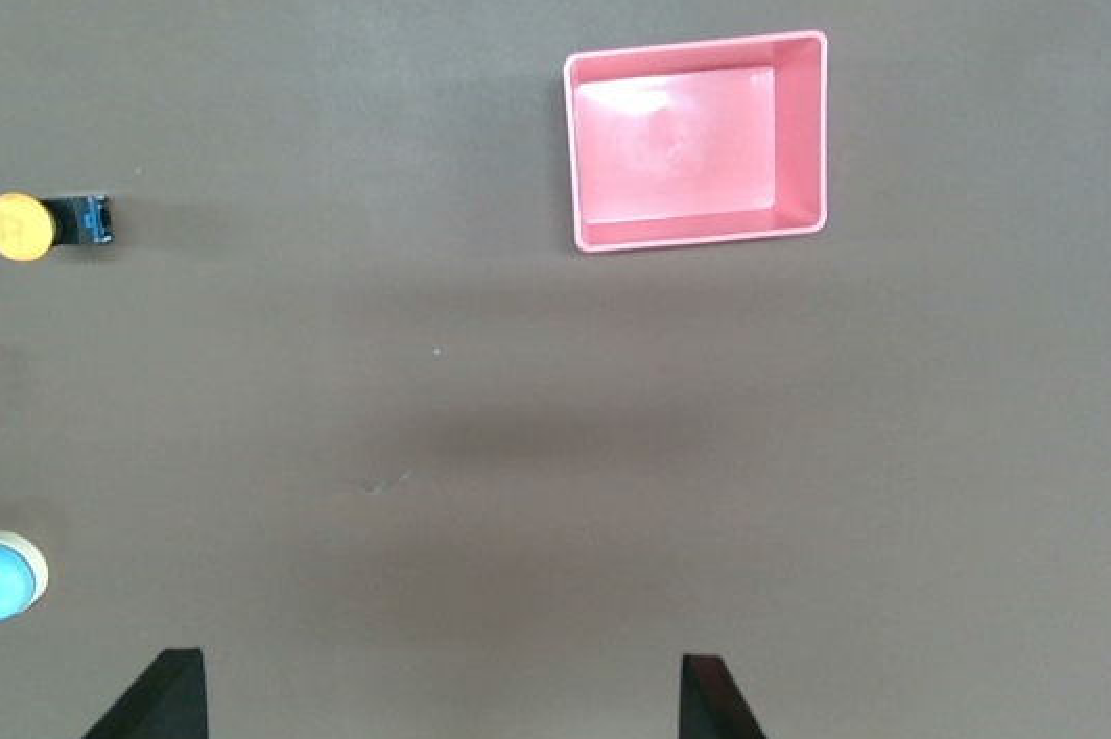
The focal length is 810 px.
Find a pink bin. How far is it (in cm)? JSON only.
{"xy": [696, 138], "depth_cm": 51.4}
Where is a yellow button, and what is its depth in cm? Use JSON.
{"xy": [19, 222], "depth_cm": 45.9}
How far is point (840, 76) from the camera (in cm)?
50.5
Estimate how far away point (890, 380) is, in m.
0.555
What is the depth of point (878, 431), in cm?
56.5
